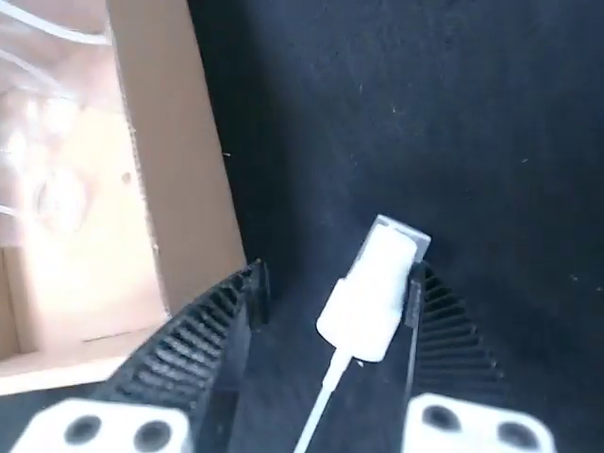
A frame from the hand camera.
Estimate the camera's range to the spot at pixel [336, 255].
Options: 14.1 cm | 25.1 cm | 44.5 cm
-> 14.1 cm
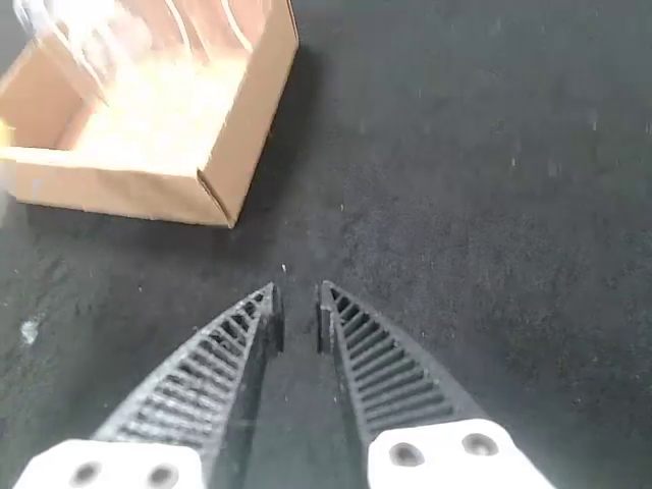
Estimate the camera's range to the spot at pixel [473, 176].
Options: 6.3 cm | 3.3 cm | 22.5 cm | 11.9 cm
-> 22.5 cm
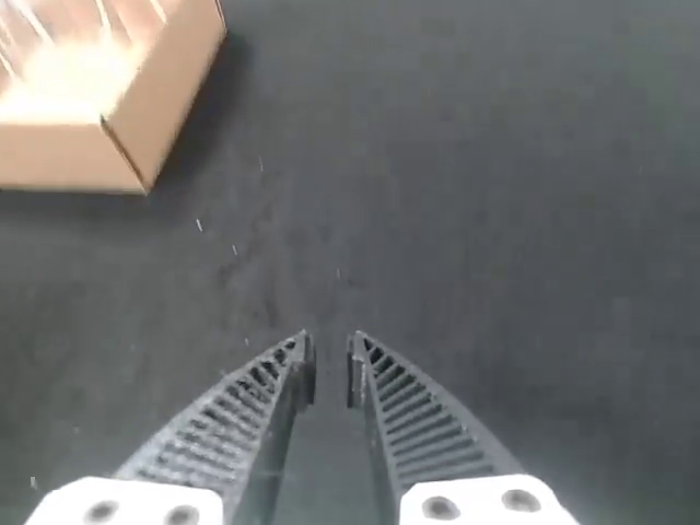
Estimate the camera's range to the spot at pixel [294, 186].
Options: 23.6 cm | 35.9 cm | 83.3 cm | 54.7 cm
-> 23.6 cm
